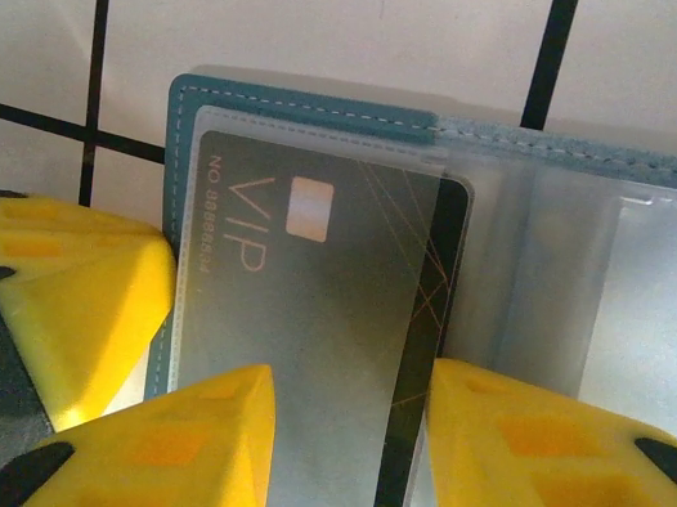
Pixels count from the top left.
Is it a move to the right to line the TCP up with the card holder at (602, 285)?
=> Yes
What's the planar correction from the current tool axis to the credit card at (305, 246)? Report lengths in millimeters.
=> Left: 8 millimeters, up: 21 millimeters
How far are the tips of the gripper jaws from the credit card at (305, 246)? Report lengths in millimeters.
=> 28 millimeters
